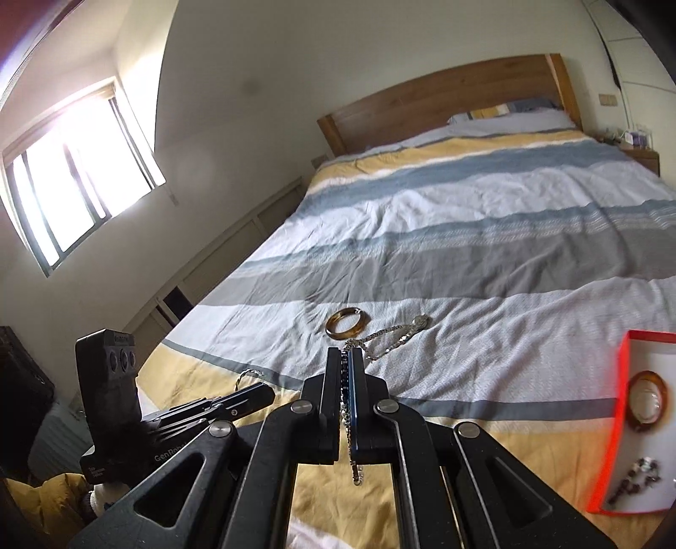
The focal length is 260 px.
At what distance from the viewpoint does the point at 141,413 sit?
152 mm

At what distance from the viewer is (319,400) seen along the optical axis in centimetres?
9.0

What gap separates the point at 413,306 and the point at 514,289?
172 mm

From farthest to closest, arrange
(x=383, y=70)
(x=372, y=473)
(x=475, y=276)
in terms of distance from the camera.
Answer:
(x=383, y=70) → (x=475, y=276) → (x=372, y=473)

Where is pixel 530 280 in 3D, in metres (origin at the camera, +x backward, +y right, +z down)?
(-0.334, 0.294, -0.013)

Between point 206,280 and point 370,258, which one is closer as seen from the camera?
point 370,258

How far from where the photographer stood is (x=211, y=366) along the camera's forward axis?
1.745 feet

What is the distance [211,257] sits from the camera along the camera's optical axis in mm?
1517

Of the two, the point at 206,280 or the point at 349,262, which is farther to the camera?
the point at 206,280

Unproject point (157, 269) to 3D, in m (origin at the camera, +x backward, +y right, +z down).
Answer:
(-1.212, -1.063, -0.107)

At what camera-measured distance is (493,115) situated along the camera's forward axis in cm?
108.6

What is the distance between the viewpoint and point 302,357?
443 mm

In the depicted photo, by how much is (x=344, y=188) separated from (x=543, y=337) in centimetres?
122.7

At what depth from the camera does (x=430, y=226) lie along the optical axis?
61.2 centimetres

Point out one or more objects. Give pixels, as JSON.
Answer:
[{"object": "amber bangle", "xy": [647, 401]}, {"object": "red box", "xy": [621, 380]}, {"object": "brown bangle", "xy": [347, 323]}, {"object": "window", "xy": [72, 169]}]

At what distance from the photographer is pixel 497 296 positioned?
1.159 feet

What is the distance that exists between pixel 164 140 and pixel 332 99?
1.220 metres

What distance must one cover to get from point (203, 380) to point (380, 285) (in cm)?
44.7
